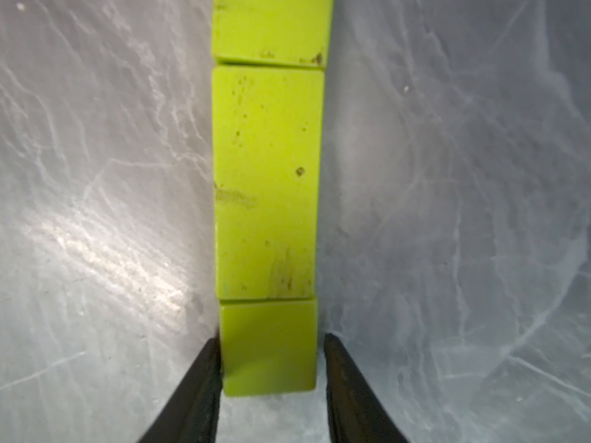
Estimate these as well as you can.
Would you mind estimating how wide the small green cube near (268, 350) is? Probably around 1.2 inches.
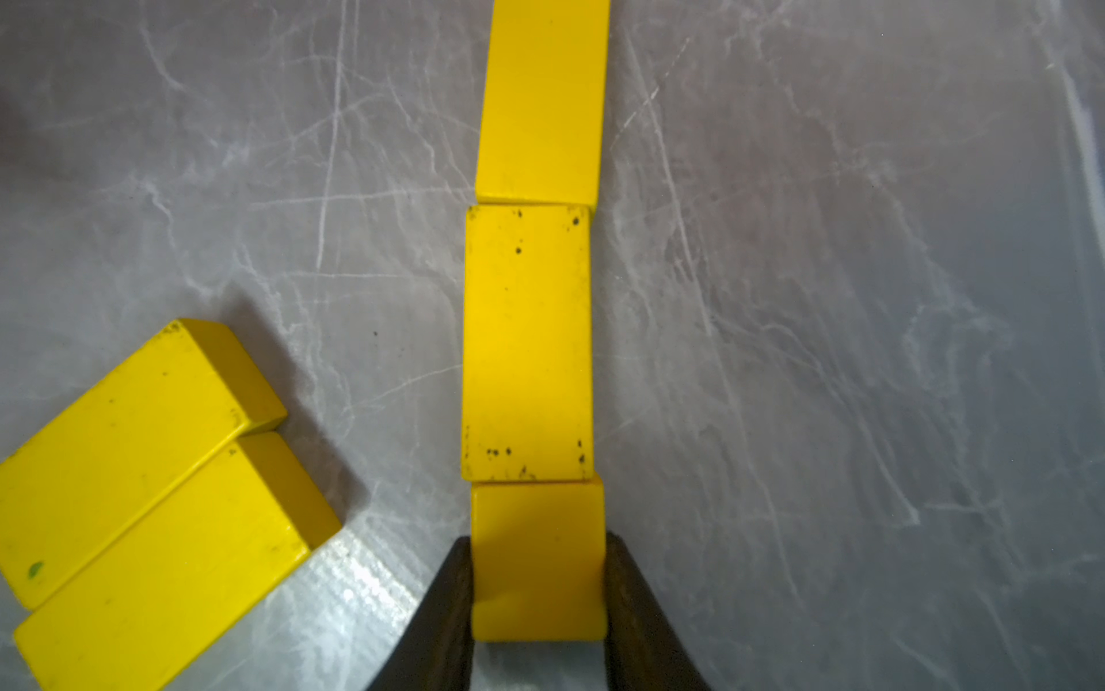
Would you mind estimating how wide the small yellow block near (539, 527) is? Probably around 1.2 inches.
